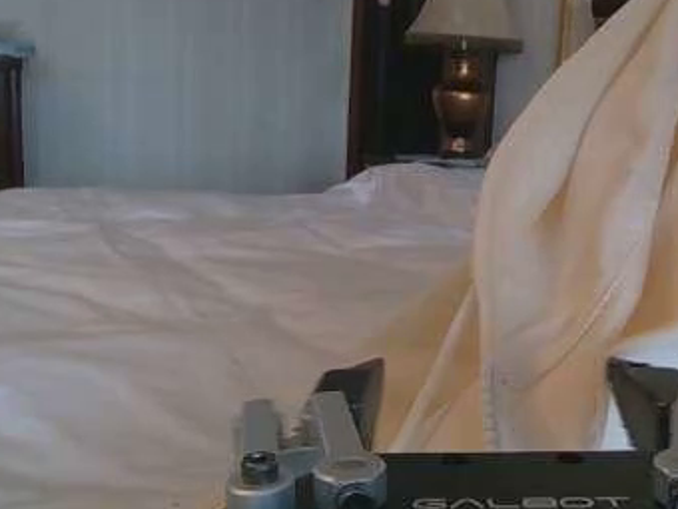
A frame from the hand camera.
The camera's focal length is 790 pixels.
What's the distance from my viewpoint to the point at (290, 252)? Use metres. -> Depth: 1.239 m.
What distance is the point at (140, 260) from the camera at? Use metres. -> 1.114 m.
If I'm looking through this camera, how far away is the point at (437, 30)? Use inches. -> Looks like 106.2 in.
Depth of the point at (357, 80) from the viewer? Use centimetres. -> 401.7 cm, roughly.
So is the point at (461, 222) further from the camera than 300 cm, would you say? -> no
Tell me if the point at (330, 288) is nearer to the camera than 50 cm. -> no
